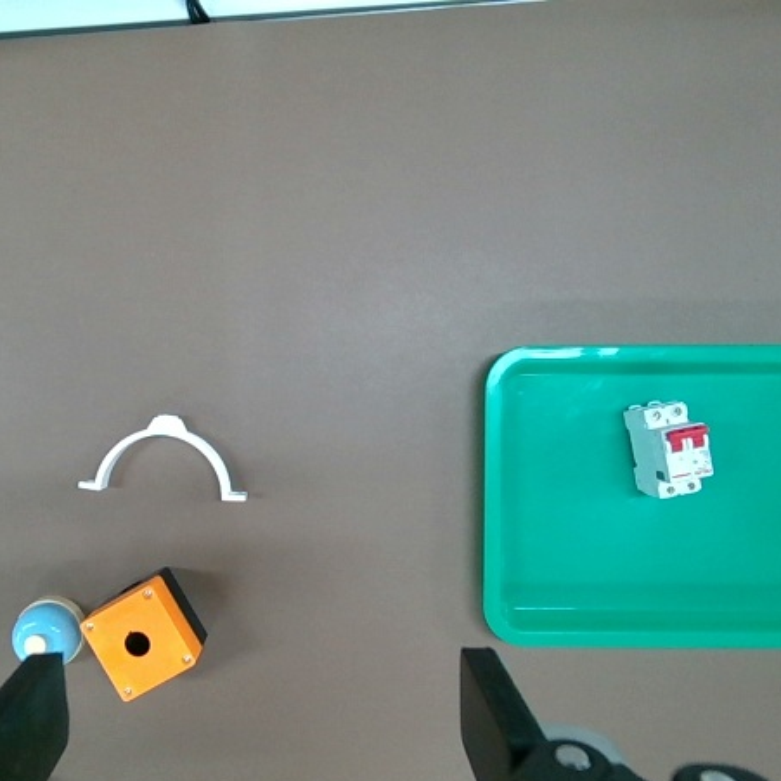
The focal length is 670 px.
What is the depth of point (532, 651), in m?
0.615
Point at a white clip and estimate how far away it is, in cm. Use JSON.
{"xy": [167, 425], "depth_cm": 60.4}
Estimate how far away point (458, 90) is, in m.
0.595
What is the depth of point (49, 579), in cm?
62.9
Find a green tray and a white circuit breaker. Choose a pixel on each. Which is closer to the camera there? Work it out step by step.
Green tray: pixel (743, 561), depth ≈ 60.3 cm
White circuit breaker: pixel (671, 445), depth ≈ 54.0 cm
Depths: 54.0 < 60.3
Answer: white circuit breaker
